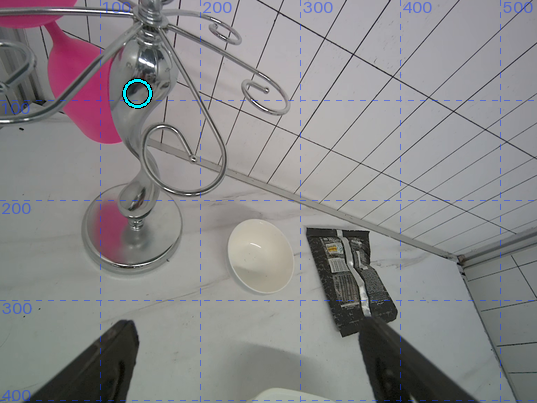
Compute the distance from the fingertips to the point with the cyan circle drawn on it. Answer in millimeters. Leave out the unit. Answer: 184
